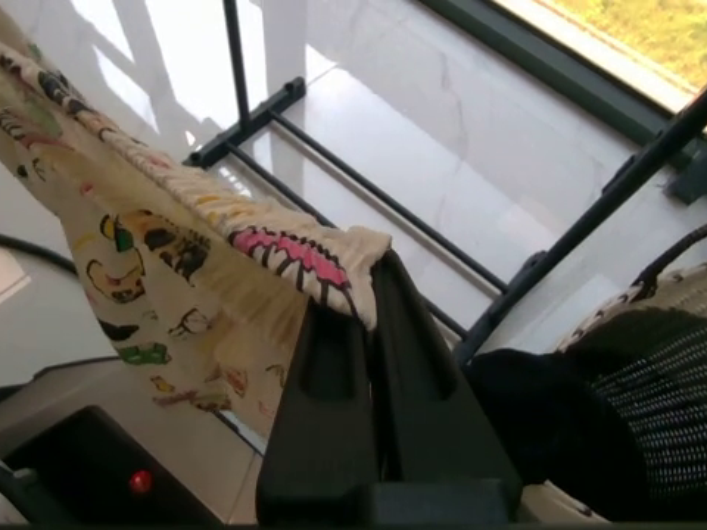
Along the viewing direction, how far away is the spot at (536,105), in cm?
Roughly 108.9 centimeters.

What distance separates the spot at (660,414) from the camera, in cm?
Roughly 83.2 centimeters.

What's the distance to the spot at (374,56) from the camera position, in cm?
Roughly 115.3 centimeters.

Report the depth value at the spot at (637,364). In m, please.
Roughly 0.813 meters.

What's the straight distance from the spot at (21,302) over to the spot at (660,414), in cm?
Roughly 118.2 centimeters.

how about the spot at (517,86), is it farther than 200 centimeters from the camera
No.

